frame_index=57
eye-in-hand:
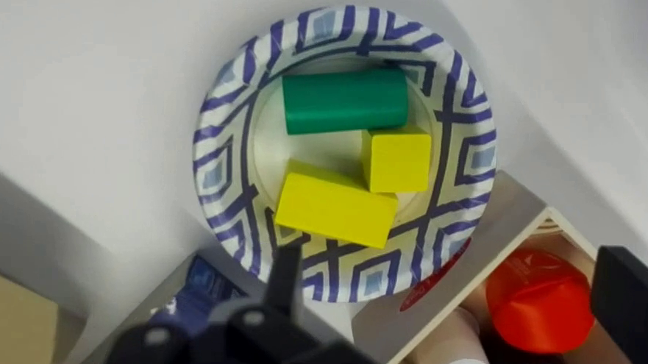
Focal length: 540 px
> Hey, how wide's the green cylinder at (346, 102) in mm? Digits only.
29
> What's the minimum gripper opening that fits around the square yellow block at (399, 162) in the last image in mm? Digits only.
35
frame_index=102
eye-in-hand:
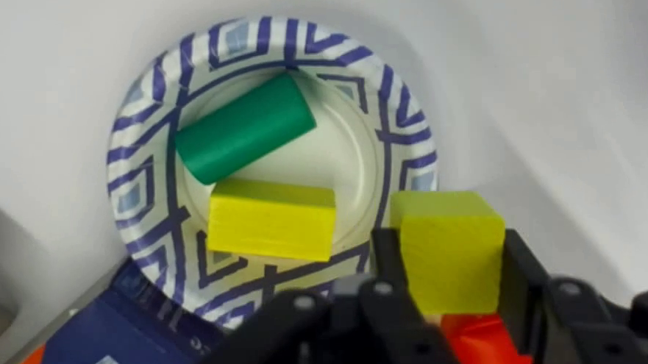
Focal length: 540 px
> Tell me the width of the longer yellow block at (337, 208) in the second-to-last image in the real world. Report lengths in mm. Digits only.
35
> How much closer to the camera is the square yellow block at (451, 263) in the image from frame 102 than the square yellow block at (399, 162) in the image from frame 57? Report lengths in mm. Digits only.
119
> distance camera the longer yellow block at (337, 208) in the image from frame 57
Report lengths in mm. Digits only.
284
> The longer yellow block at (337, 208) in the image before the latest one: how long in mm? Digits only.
63
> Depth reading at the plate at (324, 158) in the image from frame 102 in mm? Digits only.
281
